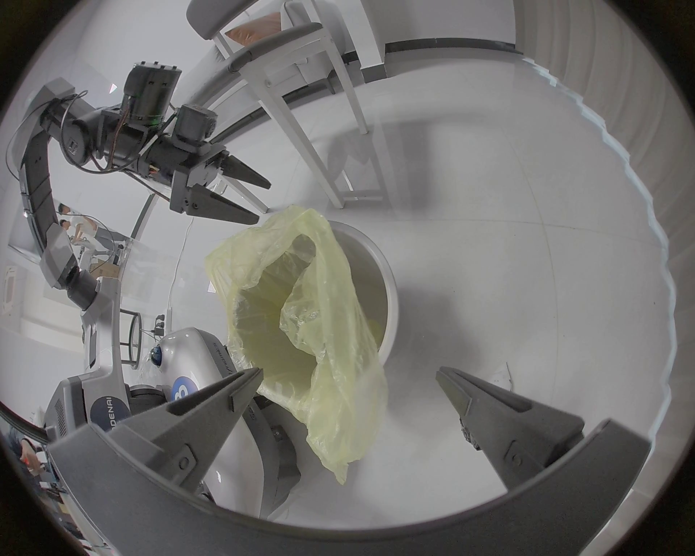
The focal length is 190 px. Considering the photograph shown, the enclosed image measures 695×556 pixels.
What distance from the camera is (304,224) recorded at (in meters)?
0.115

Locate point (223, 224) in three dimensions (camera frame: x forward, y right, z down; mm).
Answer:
(783, -593, -258)

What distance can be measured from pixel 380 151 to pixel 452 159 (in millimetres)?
237

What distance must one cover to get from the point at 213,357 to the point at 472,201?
26.04 inches

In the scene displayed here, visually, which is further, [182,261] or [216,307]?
[182,261]

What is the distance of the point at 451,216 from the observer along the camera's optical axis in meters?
0.413

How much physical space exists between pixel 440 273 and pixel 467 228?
0.134 m

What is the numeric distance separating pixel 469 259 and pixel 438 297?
0.112m

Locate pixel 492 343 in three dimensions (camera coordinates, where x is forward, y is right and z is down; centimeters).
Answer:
(30.6, 29.2, 13.1)

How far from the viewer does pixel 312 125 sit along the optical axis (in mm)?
782

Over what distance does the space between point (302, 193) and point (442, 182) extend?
459 mm

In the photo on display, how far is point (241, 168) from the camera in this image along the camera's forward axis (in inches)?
8.45

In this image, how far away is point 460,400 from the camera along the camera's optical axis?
0.067m

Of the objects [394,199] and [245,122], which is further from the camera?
[245,122]

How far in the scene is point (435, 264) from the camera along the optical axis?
0.396m

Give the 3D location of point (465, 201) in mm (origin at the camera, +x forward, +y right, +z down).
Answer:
(409, 302, -195)

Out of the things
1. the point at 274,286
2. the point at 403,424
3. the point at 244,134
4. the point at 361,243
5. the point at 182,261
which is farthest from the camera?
the point at 244,134

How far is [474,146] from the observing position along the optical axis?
0.442 metres

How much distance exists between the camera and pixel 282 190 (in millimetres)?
678

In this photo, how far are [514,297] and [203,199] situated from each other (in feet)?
1.719

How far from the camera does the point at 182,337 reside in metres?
0.287

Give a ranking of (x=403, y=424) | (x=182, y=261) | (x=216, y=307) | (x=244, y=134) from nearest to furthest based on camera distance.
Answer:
(x=403, y=424)
(x=216, y=307)
(x=182, y=261)
(x=244, y=134)

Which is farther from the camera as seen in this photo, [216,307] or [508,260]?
[216,307]
